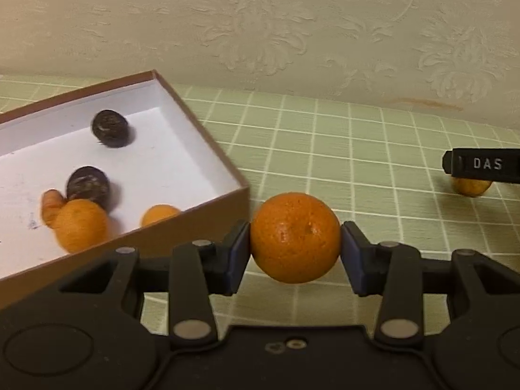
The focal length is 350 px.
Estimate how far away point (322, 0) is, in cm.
37.6
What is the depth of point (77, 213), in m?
0.194
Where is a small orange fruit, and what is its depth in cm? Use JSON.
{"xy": [81, 224], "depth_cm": 19.1}
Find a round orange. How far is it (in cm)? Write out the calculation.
Pixel: (294, 229)
Edges: (295, 192), (295, 283)
Span in the image = 283 − 192 = 91 px
Actual span ≈ 3.9 cm
Distance from the camera = focal length × actual span / span in the image = 350 × 3.9 / 91 = 15.0 cm
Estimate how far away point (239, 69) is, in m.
0.431
